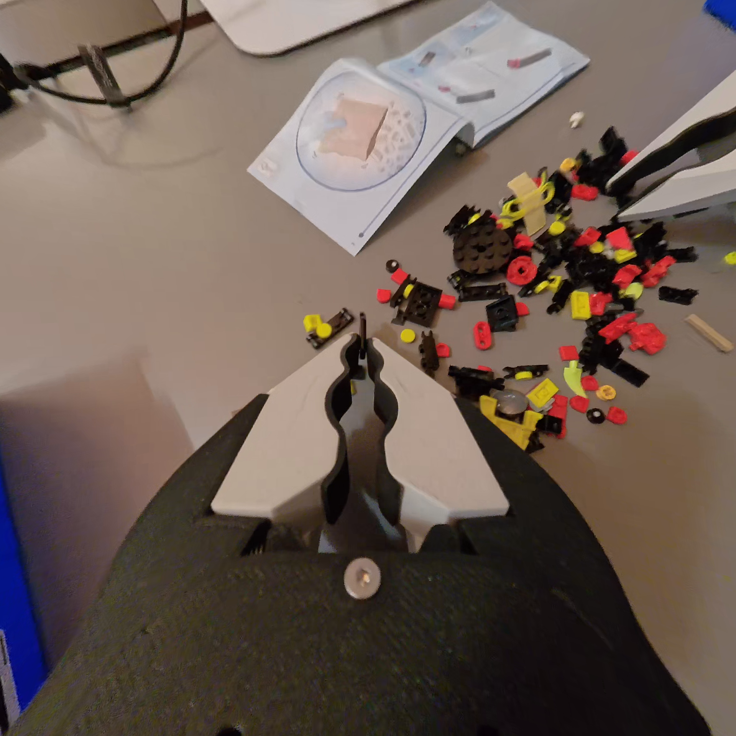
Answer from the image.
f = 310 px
**Question:** Say which is more distant from the camera: the grey table located at (159, 239) or point (673, 58).
**Answer:** point (673, 58)

**Question:** depth from camera for the round black studded plate located at (482, 251)
I need it in cm.
**Answer:** 18.0

**Question:** which is nearer, point (496, 324) or point (240, 115)
**Answer:** point (496, 324)

**Question:** Looking at this photo, what's the depth of the open instruction booklet located at (398, 131)? I need it in cm.
**Answer:** 18.9

**Question:** How much is the distance from the grey table located at (159, 239) to the round black studded plate located at (482, 251)? I need it in cm.
**Answer:** 19.7

